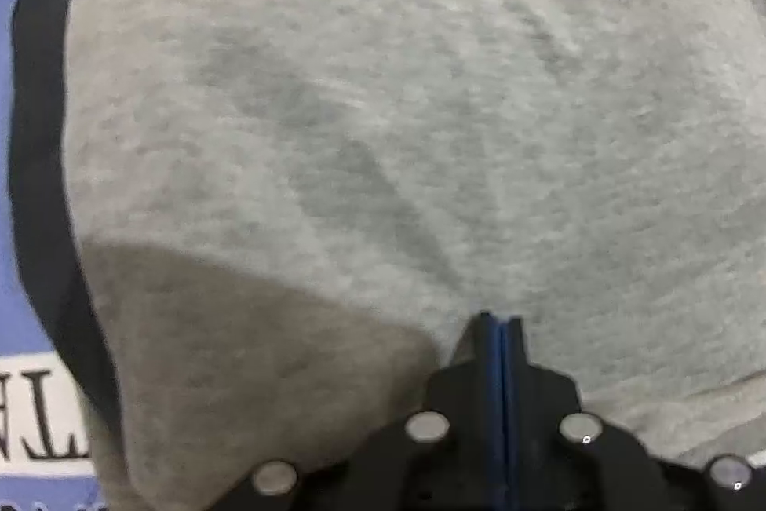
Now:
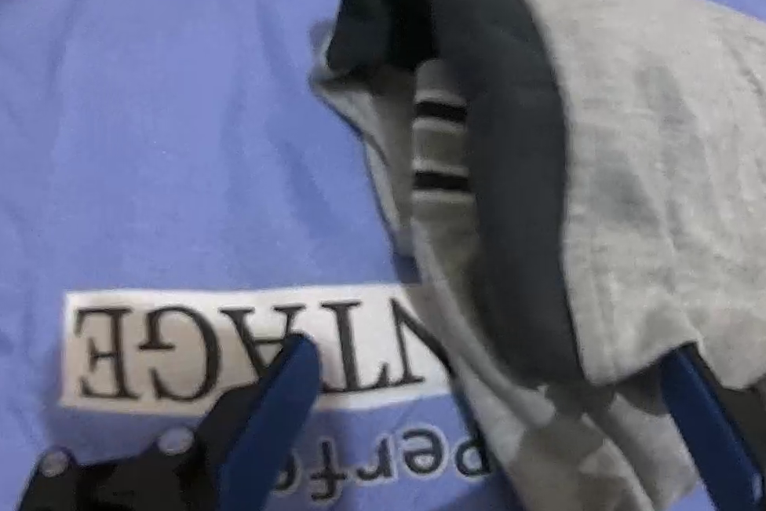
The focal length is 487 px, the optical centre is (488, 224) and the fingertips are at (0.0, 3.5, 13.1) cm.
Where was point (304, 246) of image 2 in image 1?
[13, 317]
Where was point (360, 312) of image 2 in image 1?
[50, 381]
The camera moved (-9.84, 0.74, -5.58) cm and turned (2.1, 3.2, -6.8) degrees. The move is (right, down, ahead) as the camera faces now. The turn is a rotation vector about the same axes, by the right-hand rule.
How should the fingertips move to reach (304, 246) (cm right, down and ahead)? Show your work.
In image 1: (13, 317)
Lens distortion: too large to triangulate
Estimated depth ≈ 13.9 cm
Right of the camera ≈ -5.5 cm
Down from the camera ≈ 0.7 cm
From the fingertips = (right, down, depth) − fingertips = (-5.5, 0.7, 13.9) − (0.0, 3.5, 13.1) = (-5.5, -2.8, 0.8) cm
Is that point where the fingertips would close? no
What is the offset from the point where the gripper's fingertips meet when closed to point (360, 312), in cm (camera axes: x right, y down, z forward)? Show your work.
In image 1: (50, 381)
Lens distortion: too large to triangulate
Estimated depth ≈ 13.8 cm
Right of the camera = (x − centre x) × depth / focal length = (360 − 488) × 13.8 / 487 = -3.6 cm
Down from the camera = (y − centre y) × depth / focal length = (312 − 224) × 13.8 / 487 = 2.5 cm
From the fingertips = (right, down, depth) − fingertips = (-3.6, 2.5, 13.8) − (0.0, 3.5, 13.1) = (-3.6, -1.0, 0.7) cm
Is that point where the fingertips would close? maybe
